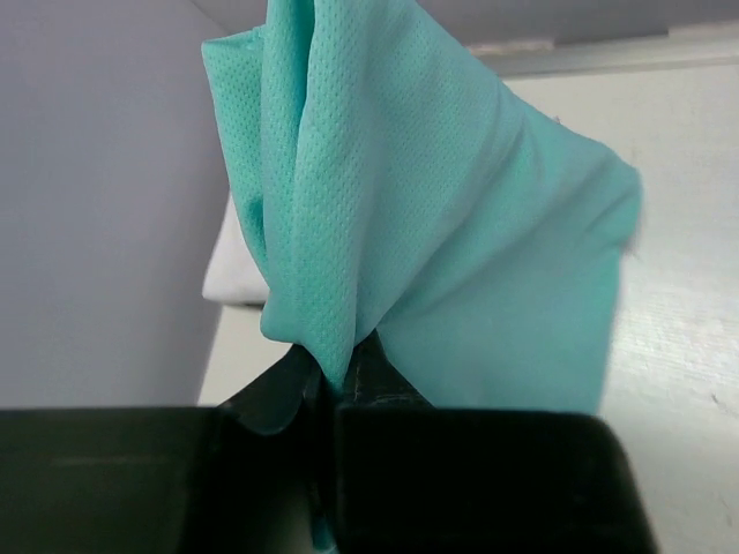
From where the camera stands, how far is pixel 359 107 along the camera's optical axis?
95 mm

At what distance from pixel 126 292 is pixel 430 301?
347 millimetres

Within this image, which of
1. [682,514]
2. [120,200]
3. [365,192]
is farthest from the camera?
[120,200]

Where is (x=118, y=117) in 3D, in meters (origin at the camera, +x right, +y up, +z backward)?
(-0.205, 0.139, -0.380)

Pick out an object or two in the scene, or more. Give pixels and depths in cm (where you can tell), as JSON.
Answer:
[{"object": "teal-green shirt", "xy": [462, 254]}, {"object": "white shirt", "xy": [229, 271], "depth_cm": 38.6}]

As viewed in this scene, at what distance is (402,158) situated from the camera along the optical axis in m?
0.135

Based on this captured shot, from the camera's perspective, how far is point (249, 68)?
126 millimetres

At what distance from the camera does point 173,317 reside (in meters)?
0.453

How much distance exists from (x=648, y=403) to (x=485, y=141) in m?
0.200

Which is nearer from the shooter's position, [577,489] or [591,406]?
[577,489]

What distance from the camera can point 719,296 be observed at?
0.247 meters

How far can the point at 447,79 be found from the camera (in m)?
0.133

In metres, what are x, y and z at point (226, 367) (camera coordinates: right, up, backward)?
(-0.125, -0.081, -0.424)

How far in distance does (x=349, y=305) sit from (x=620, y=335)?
22.9cm

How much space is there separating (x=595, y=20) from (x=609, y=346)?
0.754 feet

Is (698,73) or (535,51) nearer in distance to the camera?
(698,73)

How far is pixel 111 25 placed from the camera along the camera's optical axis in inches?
14.33

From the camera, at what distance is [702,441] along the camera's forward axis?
9.40 inches
